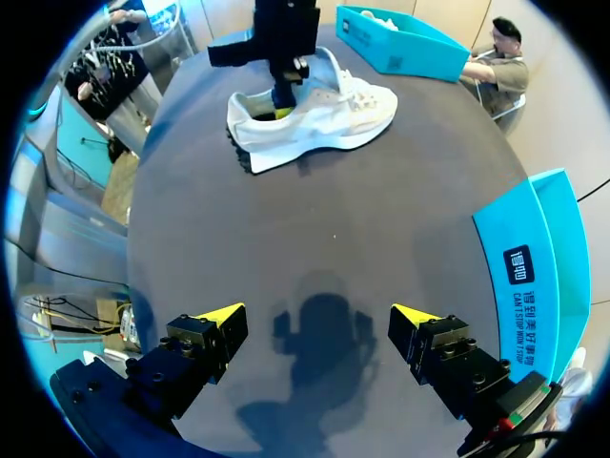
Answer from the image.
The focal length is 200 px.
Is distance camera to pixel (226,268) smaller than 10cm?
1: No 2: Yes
1: No
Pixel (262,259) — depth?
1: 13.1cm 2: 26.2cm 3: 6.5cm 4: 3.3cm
2: 26.2cm
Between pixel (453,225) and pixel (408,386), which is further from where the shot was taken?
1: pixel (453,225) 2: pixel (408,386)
1: pixel (453,225)
